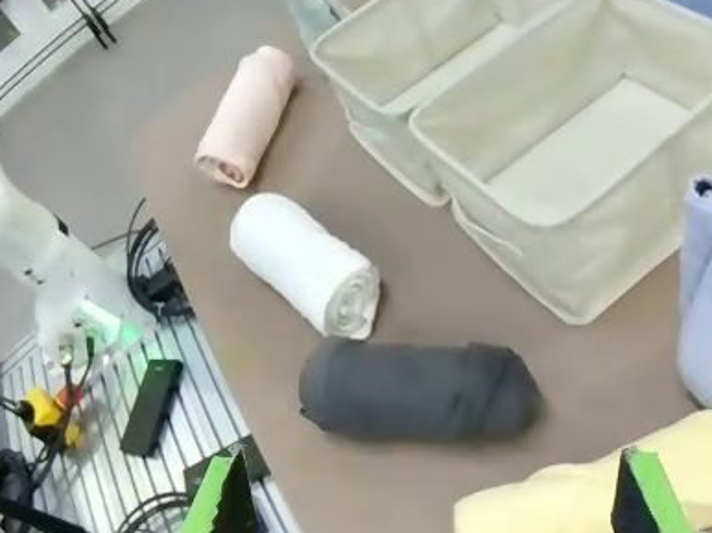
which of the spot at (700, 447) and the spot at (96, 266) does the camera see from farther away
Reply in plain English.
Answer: It's the spot at (96, 266).
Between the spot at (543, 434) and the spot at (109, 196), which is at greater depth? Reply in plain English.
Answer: My answer is the spot at (109, 196).
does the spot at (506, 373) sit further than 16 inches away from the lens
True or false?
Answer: True
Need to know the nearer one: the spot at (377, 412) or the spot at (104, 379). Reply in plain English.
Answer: The closer one is the spot at (377, 412).
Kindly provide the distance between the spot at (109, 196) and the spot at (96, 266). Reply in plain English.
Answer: Around 69.9 inches.
